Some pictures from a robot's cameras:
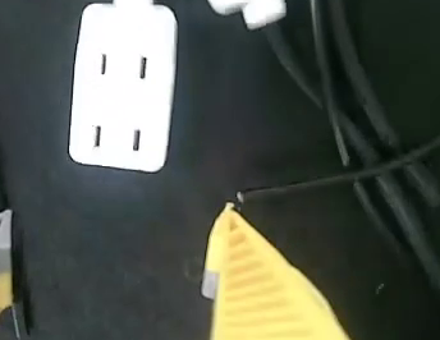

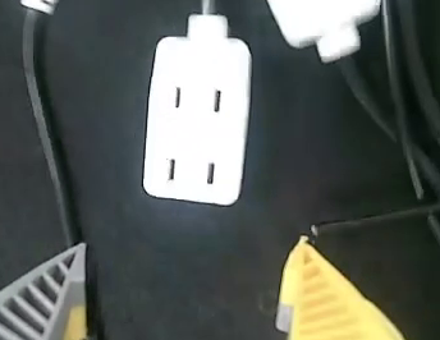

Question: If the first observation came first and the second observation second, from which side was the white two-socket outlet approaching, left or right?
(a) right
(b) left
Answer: (b)

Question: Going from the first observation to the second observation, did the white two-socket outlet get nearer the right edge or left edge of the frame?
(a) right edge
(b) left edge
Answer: (a)

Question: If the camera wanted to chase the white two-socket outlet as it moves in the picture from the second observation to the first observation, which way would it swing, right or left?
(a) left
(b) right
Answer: (a)

